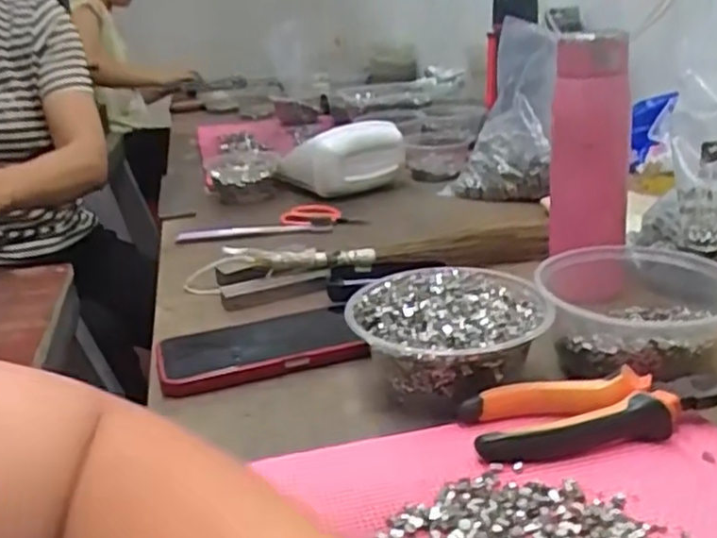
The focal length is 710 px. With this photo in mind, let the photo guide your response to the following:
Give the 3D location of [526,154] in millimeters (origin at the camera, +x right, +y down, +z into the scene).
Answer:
(208, -141, 882)

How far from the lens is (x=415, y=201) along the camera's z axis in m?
0.979

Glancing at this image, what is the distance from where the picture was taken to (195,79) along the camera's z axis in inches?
83.48

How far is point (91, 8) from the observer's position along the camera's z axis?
2106 millimetres

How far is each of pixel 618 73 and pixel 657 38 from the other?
350 mm

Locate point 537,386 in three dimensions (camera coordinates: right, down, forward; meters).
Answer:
(0.108, 0.071, 0.434)

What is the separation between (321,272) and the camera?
67.8cm

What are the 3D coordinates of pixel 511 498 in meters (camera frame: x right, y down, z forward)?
(0.077, 0.116, 0.361)

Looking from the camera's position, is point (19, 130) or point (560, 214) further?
point (19, 130)

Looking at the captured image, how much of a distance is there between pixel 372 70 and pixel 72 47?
3.160 feet

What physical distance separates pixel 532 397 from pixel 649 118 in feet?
1.704

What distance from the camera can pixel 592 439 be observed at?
15.79 inches

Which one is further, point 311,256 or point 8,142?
point 8,142

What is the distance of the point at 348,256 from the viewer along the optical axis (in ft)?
2.251

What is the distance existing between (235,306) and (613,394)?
34.9 centimetres

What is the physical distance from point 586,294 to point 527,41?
1.459ft

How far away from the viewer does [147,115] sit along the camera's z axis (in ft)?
6.618

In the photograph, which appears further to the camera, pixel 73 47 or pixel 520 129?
pixel 73 47

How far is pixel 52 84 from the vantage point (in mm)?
1060

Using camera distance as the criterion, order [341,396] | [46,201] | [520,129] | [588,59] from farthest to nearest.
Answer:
[46,201], [520,129], [588,59], [341,396]

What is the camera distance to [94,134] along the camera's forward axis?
3.425 ft

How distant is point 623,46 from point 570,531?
38.1 centimetres

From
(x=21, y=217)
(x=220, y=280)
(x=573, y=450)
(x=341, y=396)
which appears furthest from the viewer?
(x=21, y=217)
